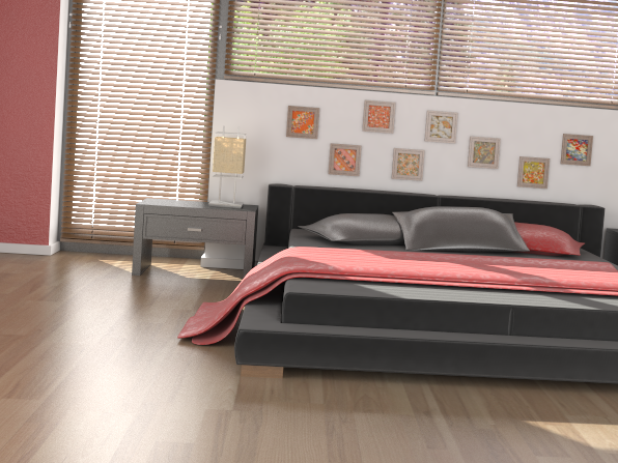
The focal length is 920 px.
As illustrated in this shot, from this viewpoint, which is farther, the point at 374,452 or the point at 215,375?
the point at 215,375

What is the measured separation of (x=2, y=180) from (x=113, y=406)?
326 cm

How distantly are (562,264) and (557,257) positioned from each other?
538 millimetres

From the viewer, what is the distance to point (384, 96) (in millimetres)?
5855

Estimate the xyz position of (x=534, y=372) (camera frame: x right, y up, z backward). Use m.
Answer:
(0.88, -0.55, -3.56)

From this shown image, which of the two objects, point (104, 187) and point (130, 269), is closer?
point (130, 269)

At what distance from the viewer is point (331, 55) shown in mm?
6081

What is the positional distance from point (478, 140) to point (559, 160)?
557 millimetres

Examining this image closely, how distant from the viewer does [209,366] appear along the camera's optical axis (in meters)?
3.70

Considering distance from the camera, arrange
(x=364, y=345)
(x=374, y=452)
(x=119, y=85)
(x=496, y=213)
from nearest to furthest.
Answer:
(x=374, y=452), (x=364, y=345), (x=496, y=213), (x=119, y=85)

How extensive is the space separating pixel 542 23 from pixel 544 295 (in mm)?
2779

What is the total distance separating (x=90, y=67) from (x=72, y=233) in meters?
1.11

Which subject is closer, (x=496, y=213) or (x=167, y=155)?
(x=496, y=213)

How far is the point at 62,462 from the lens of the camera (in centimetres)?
265

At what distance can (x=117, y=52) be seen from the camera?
6087 millimetres

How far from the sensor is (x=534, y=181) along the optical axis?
5927mm

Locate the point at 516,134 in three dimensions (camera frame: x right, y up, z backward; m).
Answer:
(1.35, 0.63, -5.89)

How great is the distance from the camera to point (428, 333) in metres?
3.65

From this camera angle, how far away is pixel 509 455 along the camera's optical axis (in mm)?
2877

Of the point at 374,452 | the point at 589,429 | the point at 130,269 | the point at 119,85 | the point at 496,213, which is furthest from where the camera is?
the point at 119,85

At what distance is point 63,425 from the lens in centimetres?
295

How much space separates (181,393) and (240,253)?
8.78 feet

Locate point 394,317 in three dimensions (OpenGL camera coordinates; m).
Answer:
(0.34, -0.34, -3.69)
